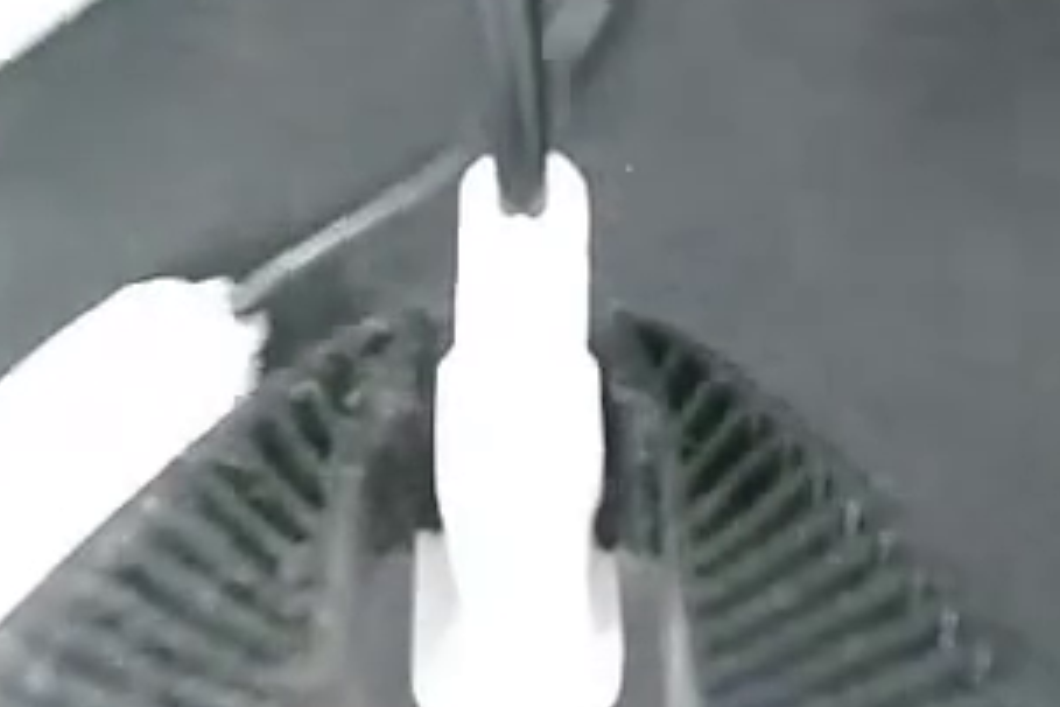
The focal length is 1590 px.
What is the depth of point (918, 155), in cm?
19.7
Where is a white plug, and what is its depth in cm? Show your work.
Location: (516, 540)
Edges: (432, 462), (606, 462)
Apparent span = 606 - 432 = 174 px
Physical span ≈ 1.3 cm
Distance = focal length × physical span / apparent span = 1590 × 1.3 / 174 = 11.9 cm
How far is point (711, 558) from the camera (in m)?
0.100
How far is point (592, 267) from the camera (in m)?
0.201
